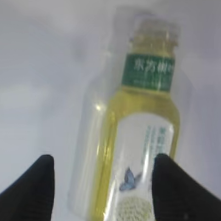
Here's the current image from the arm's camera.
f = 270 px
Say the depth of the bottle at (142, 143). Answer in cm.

around 20.1 cm

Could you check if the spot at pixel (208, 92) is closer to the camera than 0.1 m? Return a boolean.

false

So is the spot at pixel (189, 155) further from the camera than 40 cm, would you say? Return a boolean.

false

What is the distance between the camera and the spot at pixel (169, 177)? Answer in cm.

around 9.8 cm

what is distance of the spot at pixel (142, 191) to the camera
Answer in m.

around 0.206 m

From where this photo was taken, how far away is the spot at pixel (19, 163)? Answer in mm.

around 253 mm

